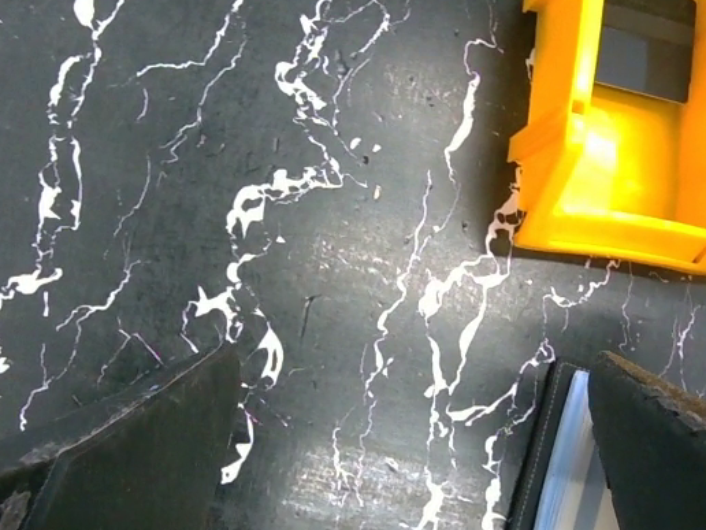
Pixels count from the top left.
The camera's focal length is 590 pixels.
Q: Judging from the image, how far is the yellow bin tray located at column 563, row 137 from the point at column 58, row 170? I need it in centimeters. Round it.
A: Roughly 24 centimeters.
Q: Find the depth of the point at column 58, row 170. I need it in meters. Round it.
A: Roughly 0.30 meters.
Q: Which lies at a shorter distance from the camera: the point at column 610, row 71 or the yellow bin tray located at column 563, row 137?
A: The yellow bin tray located at column 563, row 137.
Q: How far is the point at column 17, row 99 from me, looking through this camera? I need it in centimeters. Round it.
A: Roughly 30 centimeters.
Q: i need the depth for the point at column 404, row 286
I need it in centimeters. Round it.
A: Roughly 32 centimeters.
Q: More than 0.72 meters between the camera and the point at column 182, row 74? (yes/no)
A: No.
